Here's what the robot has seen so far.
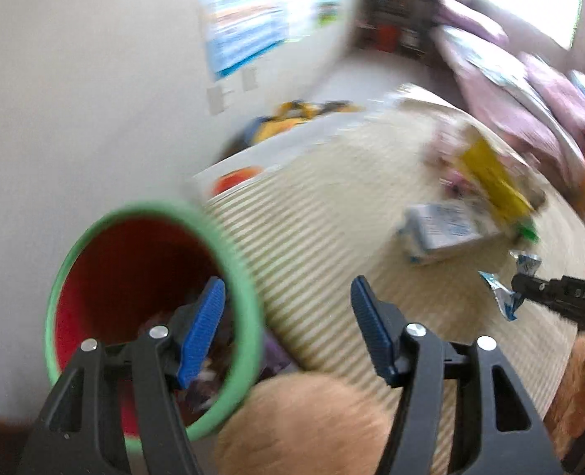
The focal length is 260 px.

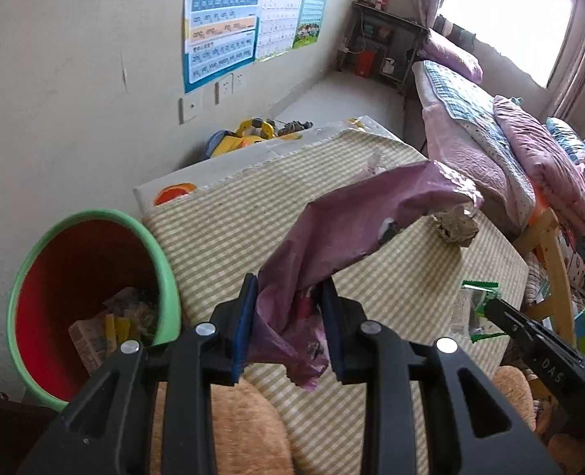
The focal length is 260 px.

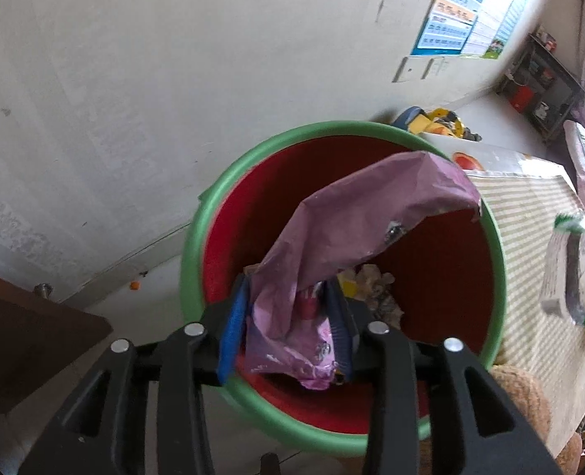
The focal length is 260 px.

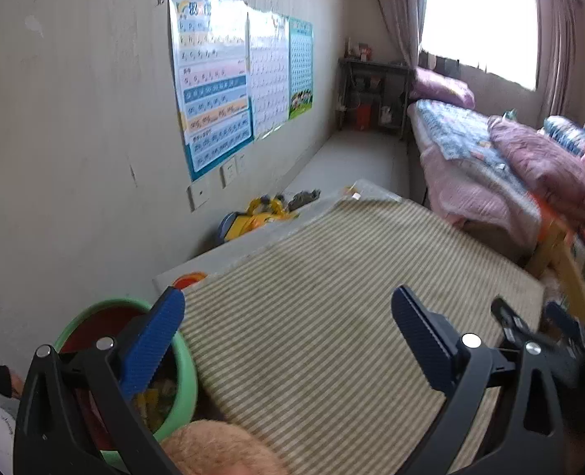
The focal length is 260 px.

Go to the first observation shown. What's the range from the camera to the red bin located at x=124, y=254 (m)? around 0.259 m
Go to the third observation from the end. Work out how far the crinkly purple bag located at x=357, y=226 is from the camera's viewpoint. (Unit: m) around 0.099 m
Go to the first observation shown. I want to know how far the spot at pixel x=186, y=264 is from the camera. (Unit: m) around 0.298 m
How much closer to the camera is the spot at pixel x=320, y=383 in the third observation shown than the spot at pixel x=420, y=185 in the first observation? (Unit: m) 0.185 m
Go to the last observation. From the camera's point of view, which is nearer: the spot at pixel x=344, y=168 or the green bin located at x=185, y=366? the green bin located at x=185, y=366
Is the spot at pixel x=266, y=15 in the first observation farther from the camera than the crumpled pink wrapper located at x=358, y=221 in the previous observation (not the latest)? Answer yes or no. yes
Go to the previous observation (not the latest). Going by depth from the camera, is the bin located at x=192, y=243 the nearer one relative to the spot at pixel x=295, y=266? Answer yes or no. no
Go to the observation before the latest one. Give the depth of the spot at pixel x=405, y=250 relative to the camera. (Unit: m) around 0.272 m
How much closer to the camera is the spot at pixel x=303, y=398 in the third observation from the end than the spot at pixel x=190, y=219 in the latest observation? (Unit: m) 0.561 m
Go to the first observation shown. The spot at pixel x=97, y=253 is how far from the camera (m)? around 0.235 m
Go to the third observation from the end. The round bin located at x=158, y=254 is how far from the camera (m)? around 0.240 m
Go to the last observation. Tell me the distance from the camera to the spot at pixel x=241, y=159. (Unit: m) around 0.963 m
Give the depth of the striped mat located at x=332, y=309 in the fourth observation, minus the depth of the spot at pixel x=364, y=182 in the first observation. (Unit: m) 0.055 m
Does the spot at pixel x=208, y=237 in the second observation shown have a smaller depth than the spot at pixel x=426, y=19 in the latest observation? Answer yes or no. yes
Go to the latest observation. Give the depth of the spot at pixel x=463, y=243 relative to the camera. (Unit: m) around 0.443 m
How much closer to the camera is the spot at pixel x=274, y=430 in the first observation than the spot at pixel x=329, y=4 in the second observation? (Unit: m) 0.970 m
